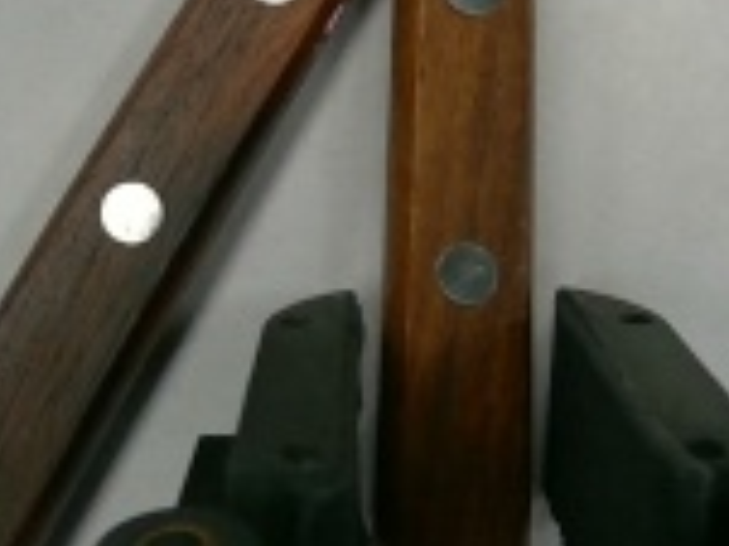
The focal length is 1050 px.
Question: what's the real distance the straight handle @ (456, 210) to the spot at (422, 427)
Answer in centimeters. Round it. Write numbers in words.
Answer: Two centimetres.

Question: Tell me the distance from the camera to the straight handle @ (456, 210). Answer in centimeters. Round it. Write numbers in words.
Answer: Nine centimetres.

Question: Give me the range from the camera to the spot at (422, 427). Answer in centimeters. Round it. Write numbers in words.
Answer: Nine centimetres.

Question: Which sits further from the lens, the spot at (601, 321) or the spot at (378, 137)?
Answer: The spot at (378, 137).

Question: Distance from camera to the spot at (16, 7): does it exceed 20 centimetres? True or false?
Answer: False.

Question: Which has more distance from the camera: the spot at (132, 118) or the spot at (639, 543)?
Answer: The spot at (132, 118).

